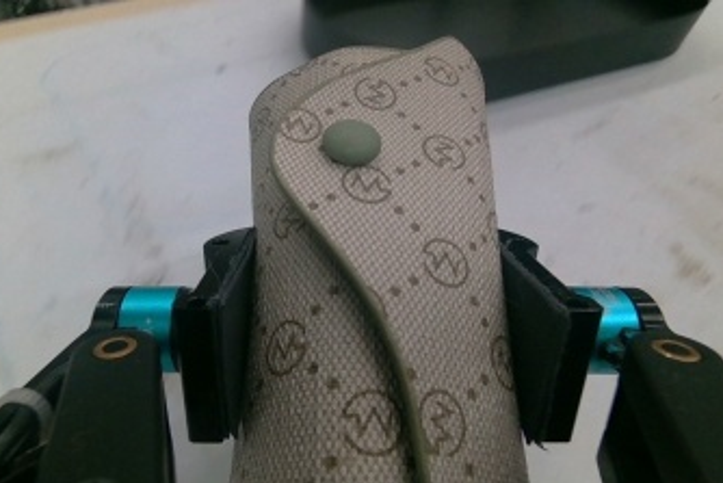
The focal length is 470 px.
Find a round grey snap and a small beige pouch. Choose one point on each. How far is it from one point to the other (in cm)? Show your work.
Round grey snap: at (351, 141), depth ≈ 9.2 cm
Small beige pouch: at (384, 315), depth ≈ 7.9 cm
Difference across the image ≈ 3.3 cm
Depth difference = 9.2 − 7.9 = 1.3 cm
Distance = √(difference across the image² + depth difference²) = √(3.3² + 1.3²) = 3.5 cm
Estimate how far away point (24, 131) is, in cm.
23.9
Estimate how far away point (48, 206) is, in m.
0.206
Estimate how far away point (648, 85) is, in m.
0.297
